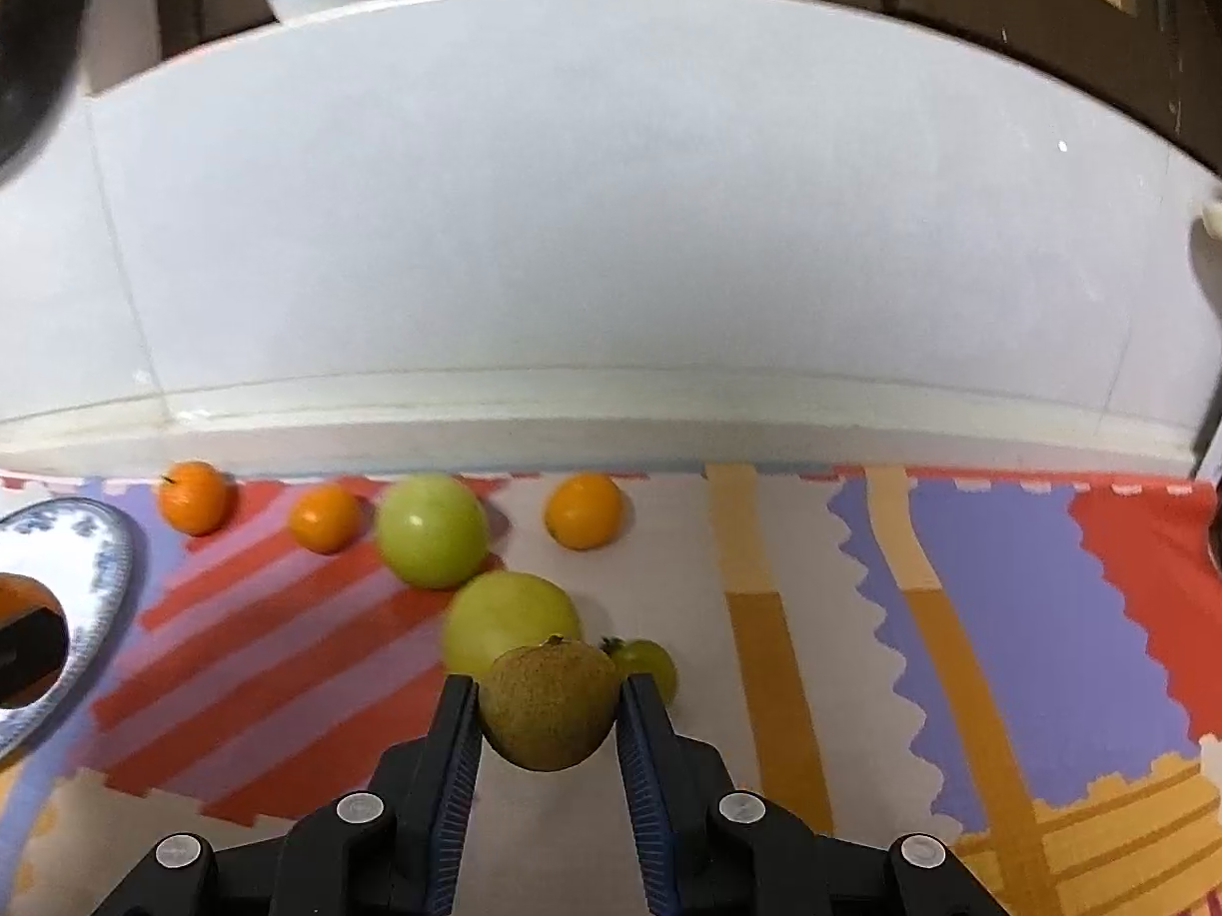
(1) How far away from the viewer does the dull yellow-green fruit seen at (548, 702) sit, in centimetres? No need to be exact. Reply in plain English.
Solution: In camera coordinates, the dull yellow-green fruit seen at (548, 702) has a depth of 11 cm.
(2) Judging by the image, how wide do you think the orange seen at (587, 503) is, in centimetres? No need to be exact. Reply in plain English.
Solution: Edge to edge, the orange seen at (587, 503) spans 3 cm.
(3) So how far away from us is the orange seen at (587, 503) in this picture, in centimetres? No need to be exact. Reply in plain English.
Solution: Looking through the camera, the orange seen at (587, 503) is about 27 cm away.
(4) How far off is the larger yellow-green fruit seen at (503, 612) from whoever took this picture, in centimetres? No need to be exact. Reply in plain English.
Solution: The z-distance from the camera to the larger yellow-green fruit seen at (503, 612) is 20 cm.
